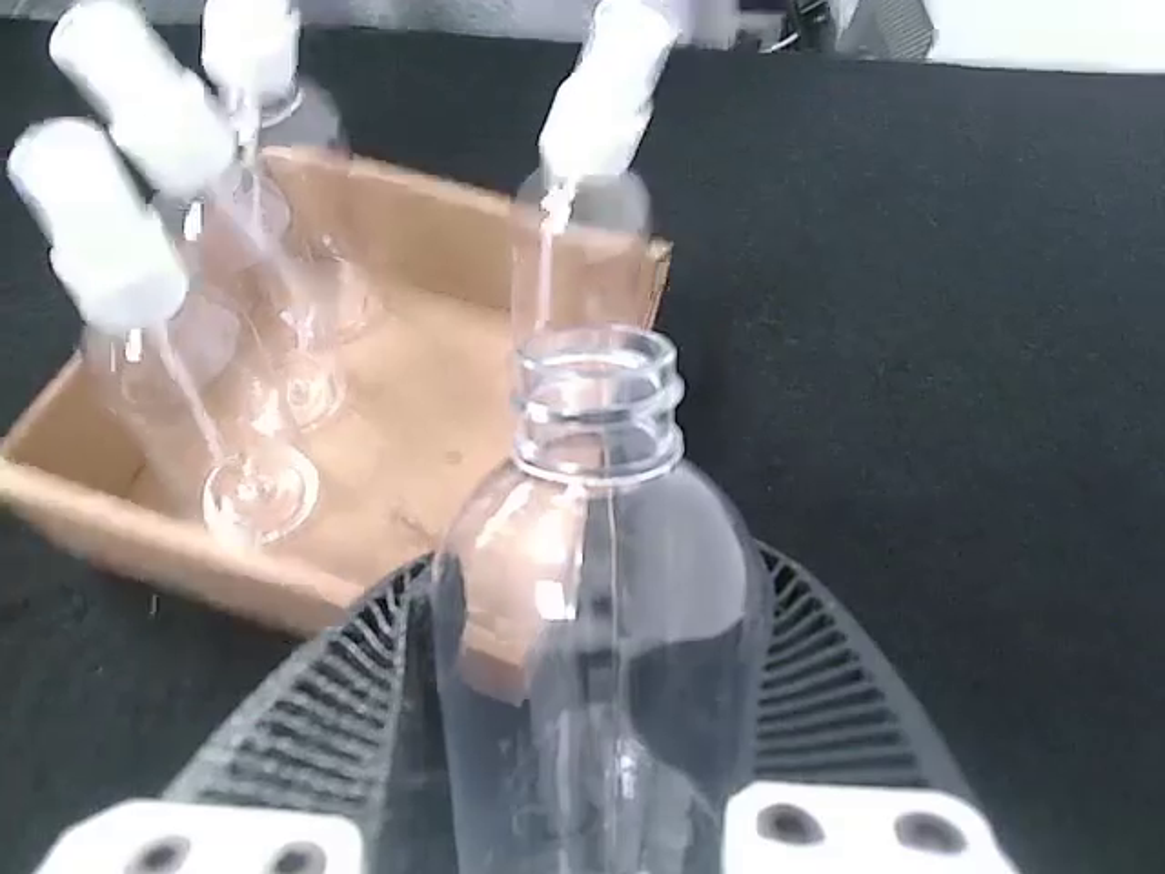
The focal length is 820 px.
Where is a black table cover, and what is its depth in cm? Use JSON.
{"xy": [916, 299], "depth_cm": 31.5}
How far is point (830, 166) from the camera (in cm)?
35.0
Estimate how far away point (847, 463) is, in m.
0.280
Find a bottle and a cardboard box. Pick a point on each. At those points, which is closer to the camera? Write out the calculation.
Bottle: at (212, 428), depth ≈ 22.5 cm
Cardboard box: at (426, 426), depth ≈ 28.4 cm
Depths: 22.5 < 28.4
Answer: bottle
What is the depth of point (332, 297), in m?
0.305
